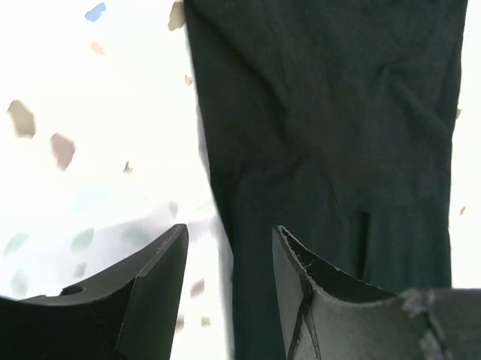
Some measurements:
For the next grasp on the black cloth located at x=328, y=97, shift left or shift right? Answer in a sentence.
To reach the black cloth, the hand has to go right.
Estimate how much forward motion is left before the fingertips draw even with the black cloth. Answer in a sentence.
Along where the gripper points, the separation between its tips and the black cloth is 0.114m.
